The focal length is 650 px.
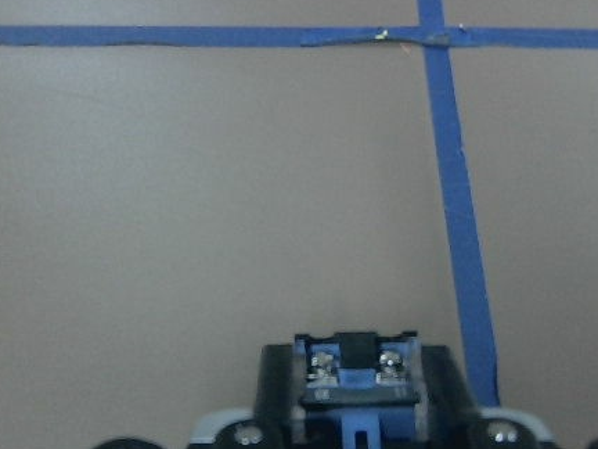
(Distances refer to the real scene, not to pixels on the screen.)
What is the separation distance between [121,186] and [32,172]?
30mm

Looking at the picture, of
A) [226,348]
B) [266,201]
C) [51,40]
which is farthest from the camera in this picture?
[51,40]

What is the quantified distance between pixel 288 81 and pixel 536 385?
5.16 inches

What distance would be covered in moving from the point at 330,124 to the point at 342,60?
29 millimetres

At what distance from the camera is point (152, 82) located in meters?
0.231

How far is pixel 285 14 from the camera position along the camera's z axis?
248 millimetres

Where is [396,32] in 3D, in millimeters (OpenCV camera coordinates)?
(37, -73, 245)

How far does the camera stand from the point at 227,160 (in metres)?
0.217

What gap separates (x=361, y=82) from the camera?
0.234 m

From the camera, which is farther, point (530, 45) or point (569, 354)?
point (530, 45)

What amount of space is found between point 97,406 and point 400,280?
9.5cm

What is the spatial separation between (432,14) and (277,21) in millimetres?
60

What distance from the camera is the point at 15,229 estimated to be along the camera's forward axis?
20.3cm

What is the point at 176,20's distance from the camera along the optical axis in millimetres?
244

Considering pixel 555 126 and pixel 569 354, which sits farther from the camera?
pixel 555 126

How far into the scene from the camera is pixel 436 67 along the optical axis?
23.9 cm

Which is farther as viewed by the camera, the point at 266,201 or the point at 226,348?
the point at 266,201

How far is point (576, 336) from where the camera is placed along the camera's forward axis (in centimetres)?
19.3

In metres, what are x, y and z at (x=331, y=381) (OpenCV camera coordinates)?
(0.007, 0.034, 0.141)

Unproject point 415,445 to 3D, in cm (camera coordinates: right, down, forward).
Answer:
(2.4, 4.5, 13.2)

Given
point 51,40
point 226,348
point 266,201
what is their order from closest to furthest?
point 226,348 → point 266,201 → point 51,40

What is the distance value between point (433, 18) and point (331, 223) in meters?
0.099

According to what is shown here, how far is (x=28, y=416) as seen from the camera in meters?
0.177
